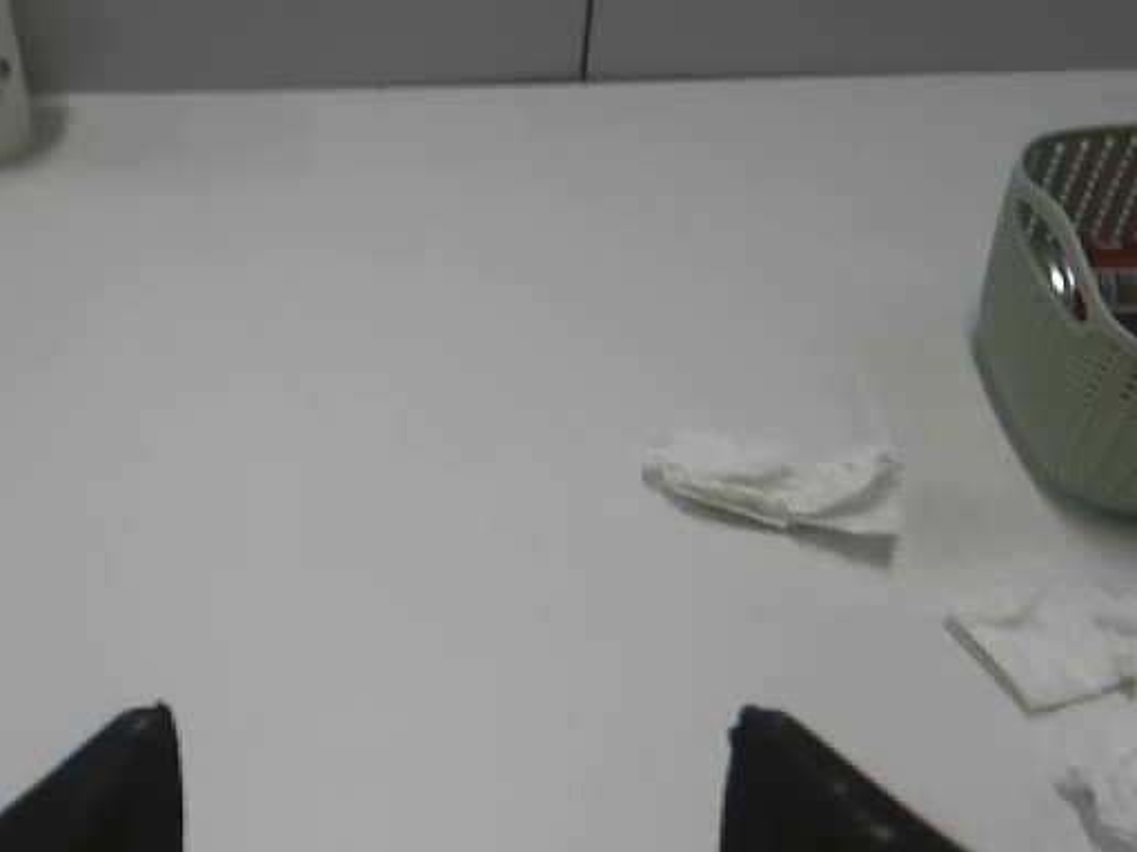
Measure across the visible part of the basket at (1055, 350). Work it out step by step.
True size ≈ 15.8 cm
Edge pixels: (1058, 134), (1058, 486)
Size in the image = 486 − 134 = 352 px
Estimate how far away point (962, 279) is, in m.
0.564
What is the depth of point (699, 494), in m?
0.455
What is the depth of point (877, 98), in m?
0.677
